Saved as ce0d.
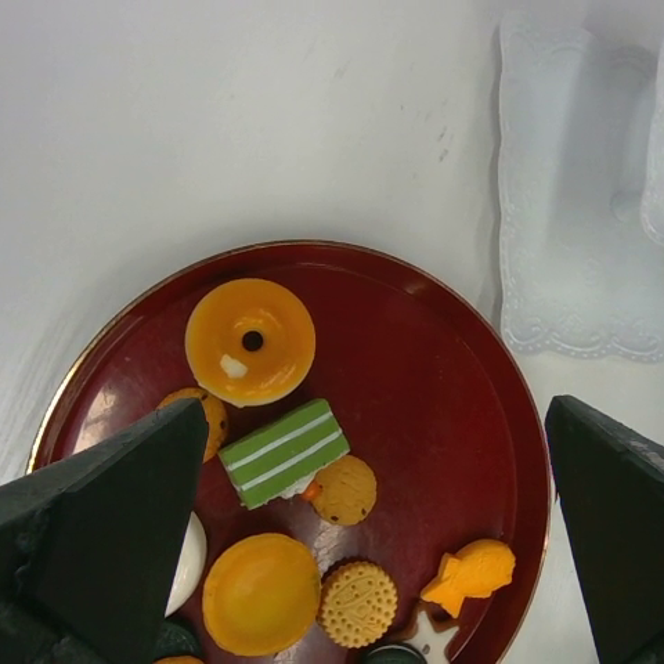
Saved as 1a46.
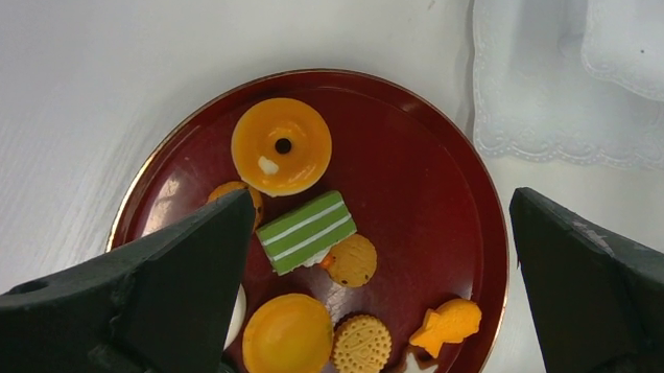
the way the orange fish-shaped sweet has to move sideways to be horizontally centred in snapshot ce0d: left.
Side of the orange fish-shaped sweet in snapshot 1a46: right.
